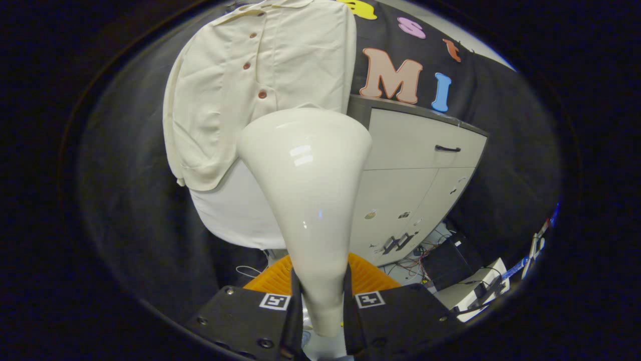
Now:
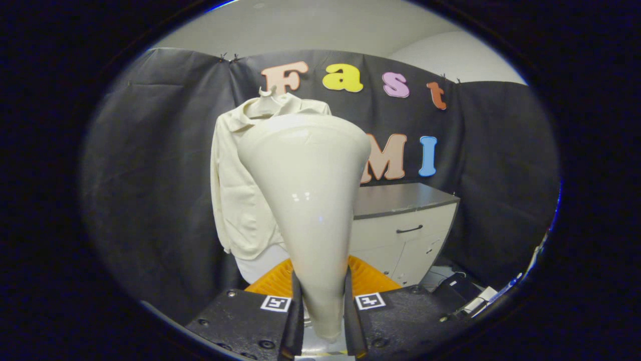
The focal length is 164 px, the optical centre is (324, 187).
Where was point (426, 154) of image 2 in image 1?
[440, 90]
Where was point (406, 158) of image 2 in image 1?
[420, 86]
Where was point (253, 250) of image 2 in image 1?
[212, 172]
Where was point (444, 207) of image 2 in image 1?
[478, 137]
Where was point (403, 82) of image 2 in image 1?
[419, 28]
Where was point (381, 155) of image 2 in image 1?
[395, 74]
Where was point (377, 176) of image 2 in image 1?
[389, 94]
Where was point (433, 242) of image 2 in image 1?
[459, 179]
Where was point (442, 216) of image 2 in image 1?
[474, 148]
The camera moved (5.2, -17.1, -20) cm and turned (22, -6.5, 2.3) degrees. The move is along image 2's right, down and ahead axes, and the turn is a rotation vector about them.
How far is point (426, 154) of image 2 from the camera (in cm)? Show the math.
Match in image 1: (440, 90)
Lens distortion: too large to triangulate
Depth by eye: about 91.8 cm
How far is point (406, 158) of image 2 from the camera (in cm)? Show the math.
Match in image 1: (420, 86)
Lens distortion: too large to triangulate
Depth by eye: about 91.0 cm
